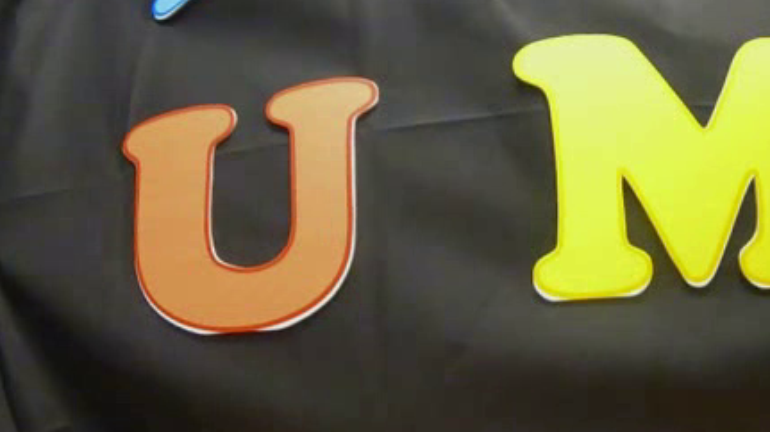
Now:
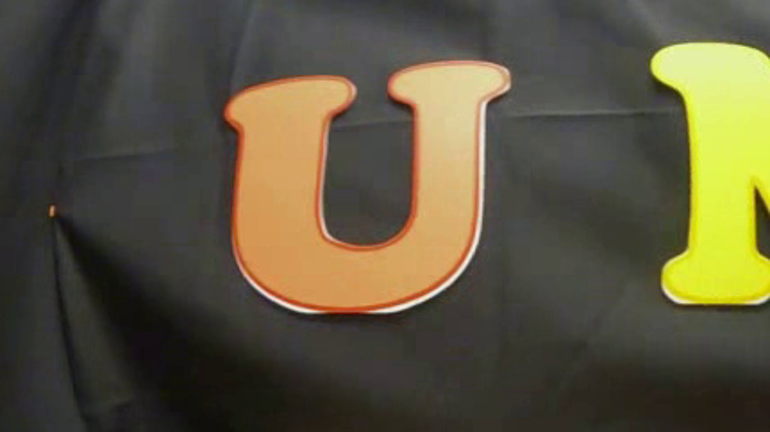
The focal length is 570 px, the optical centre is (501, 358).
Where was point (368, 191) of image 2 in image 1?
[253, 213]
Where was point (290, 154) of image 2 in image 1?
[181, 183]
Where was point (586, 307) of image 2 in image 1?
[462, 310]
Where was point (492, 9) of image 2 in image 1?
[362, 23]
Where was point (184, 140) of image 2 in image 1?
[90, 175]
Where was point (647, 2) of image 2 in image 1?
[510, 0]
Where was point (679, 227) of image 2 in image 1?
[548, 224]
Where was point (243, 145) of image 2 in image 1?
[140, 177]
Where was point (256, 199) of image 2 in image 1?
[153, 228]
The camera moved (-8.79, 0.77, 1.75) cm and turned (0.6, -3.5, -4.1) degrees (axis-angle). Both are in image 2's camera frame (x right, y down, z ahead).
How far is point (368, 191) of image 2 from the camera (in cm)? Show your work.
Match in image 1: (253, 213)
Lens distortion: too large to triangulate
Depth ≈ 59.0 cm
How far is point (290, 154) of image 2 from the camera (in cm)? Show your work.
Match in image 1: (181, 183)
Lens distortion: too large to triangulate
Depth ≈ 59.6 cm
